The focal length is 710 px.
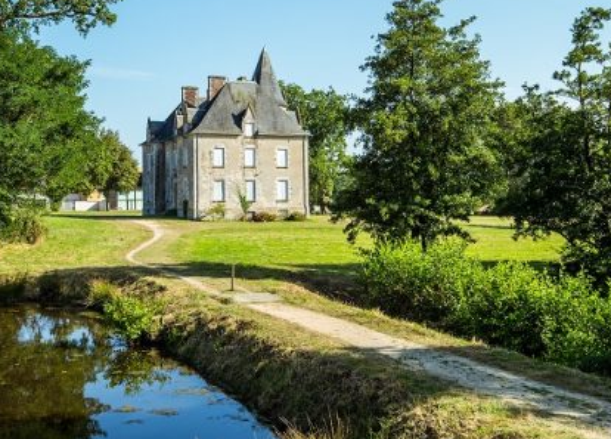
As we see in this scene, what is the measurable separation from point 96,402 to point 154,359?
308cm

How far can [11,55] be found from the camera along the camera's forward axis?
26.5m

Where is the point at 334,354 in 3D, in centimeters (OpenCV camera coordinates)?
(44, 210, 1146)

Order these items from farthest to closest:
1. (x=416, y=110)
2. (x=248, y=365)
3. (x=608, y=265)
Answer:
(x=416, y=110) → (x=608, y=265) → (x=248, y=365)

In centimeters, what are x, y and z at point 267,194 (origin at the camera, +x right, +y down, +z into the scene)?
(-281, -189, 5223)

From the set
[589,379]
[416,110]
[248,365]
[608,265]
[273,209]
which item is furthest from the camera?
[273,209]

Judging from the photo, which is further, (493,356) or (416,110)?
(416,110)

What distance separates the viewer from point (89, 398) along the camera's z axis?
12282mm

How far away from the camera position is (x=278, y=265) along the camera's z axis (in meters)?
25.7

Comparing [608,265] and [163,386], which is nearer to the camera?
[163,386]

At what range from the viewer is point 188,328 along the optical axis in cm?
1559

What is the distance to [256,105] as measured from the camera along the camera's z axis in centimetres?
5302

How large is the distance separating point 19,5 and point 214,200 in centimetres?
2277

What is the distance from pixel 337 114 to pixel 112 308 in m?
8.87

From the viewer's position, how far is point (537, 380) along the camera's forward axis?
10016 millimetres

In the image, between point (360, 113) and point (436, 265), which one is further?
point (360, 113)

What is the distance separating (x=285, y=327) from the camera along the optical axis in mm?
13780

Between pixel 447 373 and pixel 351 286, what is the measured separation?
1082cm

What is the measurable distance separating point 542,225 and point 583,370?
6.88 metres

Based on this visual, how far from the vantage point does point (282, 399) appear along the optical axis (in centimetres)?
1131

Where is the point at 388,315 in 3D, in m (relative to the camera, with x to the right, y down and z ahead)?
(1.89, 2.17, 16.66)

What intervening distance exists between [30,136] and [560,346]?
21.0 m

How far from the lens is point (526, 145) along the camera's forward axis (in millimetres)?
17713
